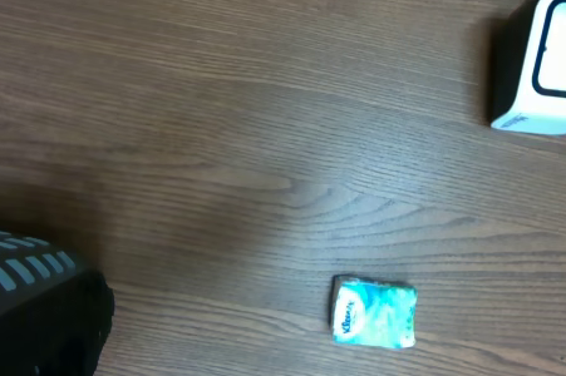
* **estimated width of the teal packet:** 7cm
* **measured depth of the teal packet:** 36cm
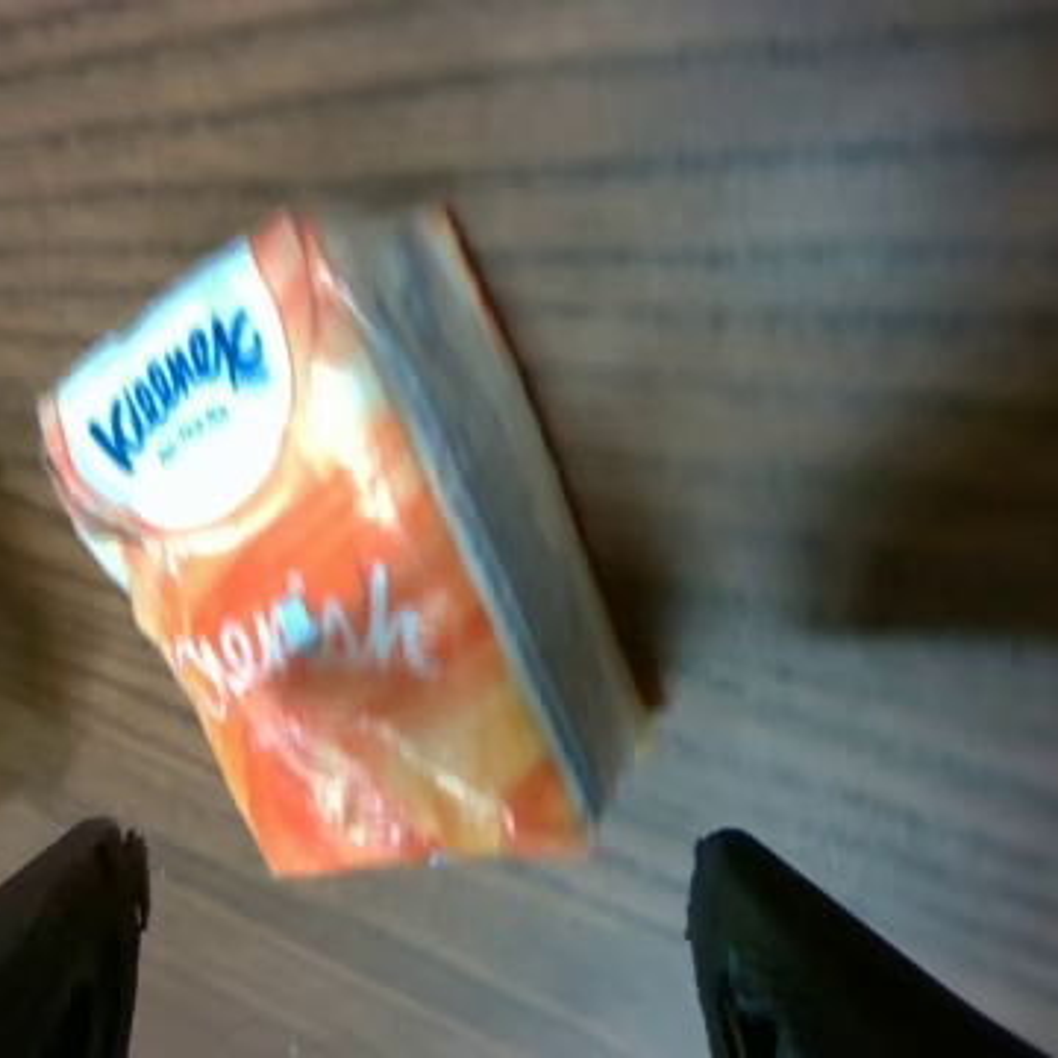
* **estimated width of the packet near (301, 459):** 5cm
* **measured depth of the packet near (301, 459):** 10cm
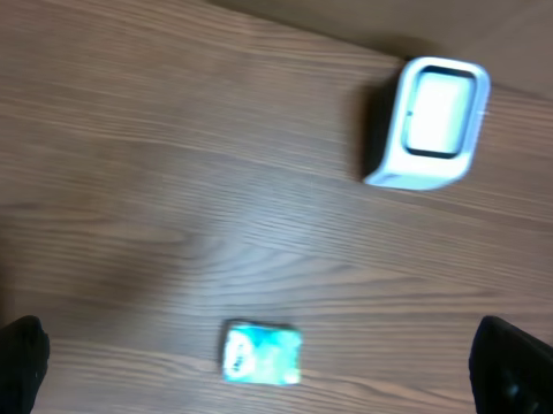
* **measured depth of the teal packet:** 37cm
